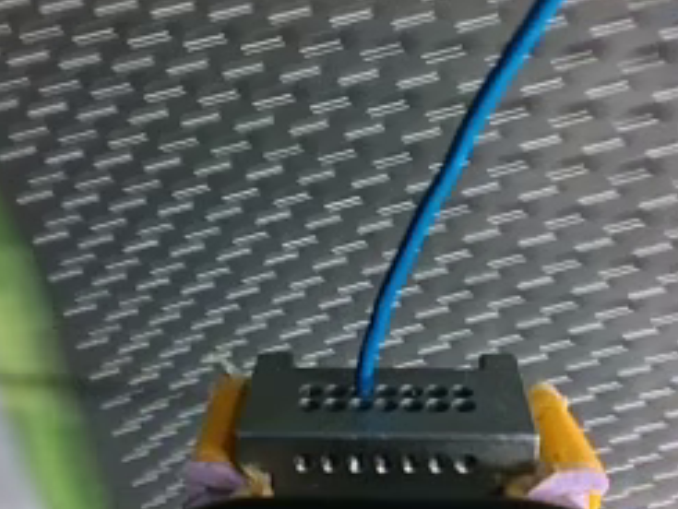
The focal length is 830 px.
How far is pixel (125, 48) from me, looking through this camera?
A. 11.5 in B. 7.0 in C. 19.0 in
A
When you look at this picture and think about how far things are from the camera, which would you say is nearer, pixel (62, 84) or pixel (56, 488)?
A. pixel (62, 84) B. pixel (56, 488)
A
How far does the camera sit from pixel (590, 302)?
A. 12.2 in B. 48.1 in C. 6.1 in D. 24.2 in
A
What's the camera's distance to pixel (350, 253)?
A. 12.7 in B. 2.9 in C. 6.1 in
A
